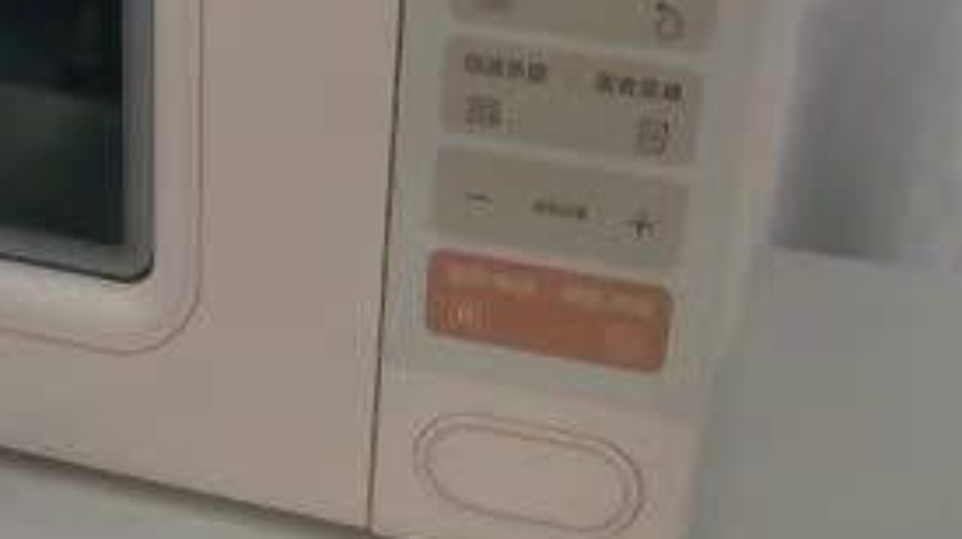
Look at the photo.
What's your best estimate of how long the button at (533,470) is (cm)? Estimated 5.8 cm.
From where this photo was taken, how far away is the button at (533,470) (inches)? Around 13.7 in.
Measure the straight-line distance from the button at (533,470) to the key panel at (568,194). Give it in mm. Roughly 77 mm in a straight line.
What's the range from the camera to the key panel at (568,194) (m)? I'd estimate 0.314 m.
